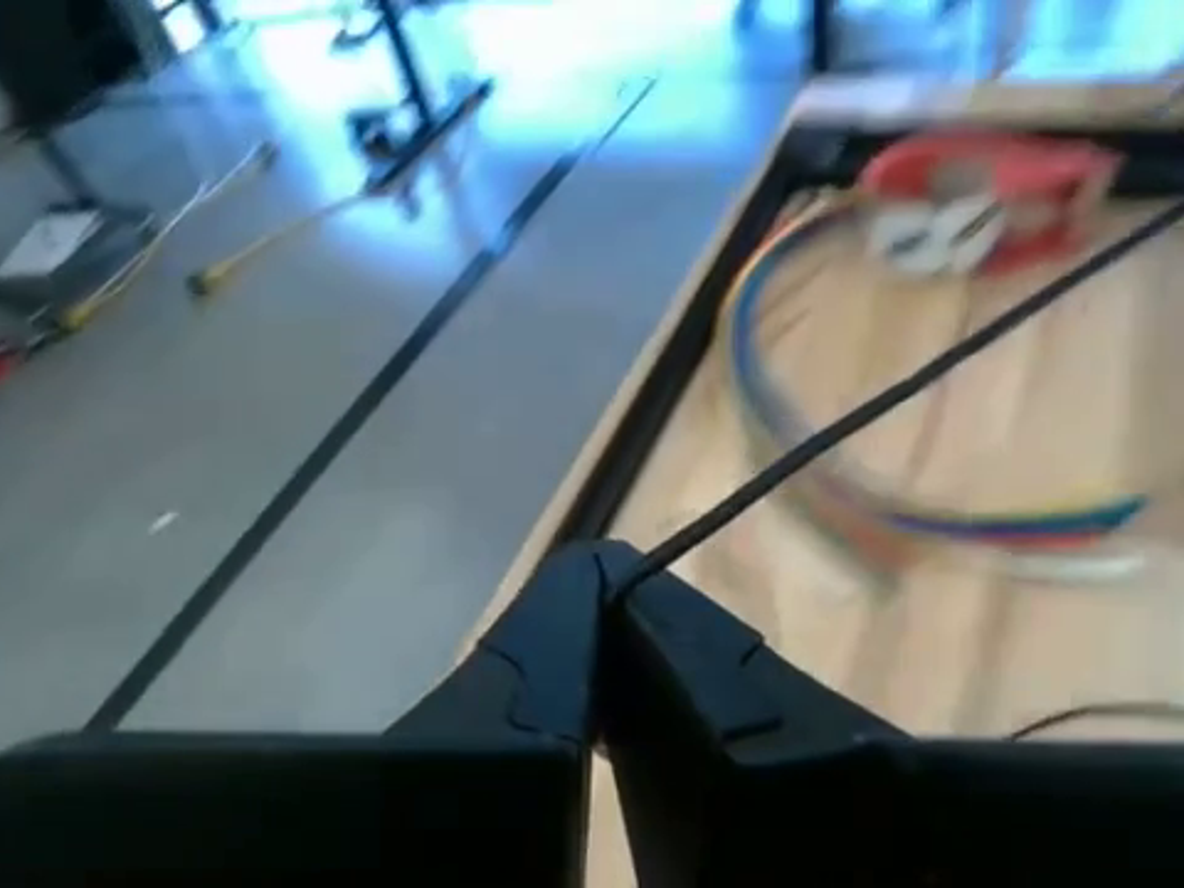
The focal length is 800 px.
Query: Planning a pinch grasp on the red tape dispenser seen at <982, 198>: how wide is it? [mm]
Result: roughly 89mm
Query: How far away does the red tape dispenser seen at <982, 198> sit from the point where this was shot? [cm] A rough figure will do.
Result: roughly 49cm
